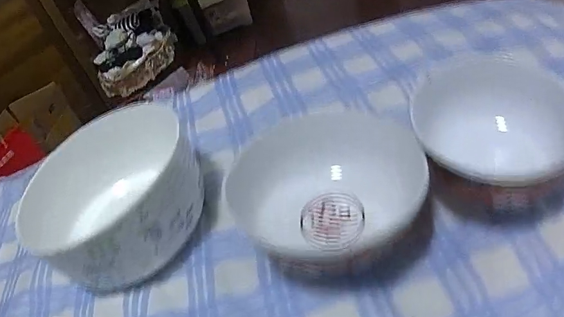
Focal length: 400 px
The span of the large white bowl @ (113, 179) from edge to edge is 12 cm.
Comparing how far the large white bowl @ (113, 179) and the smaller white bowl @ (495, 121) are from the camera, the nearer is the smaller white bowl.
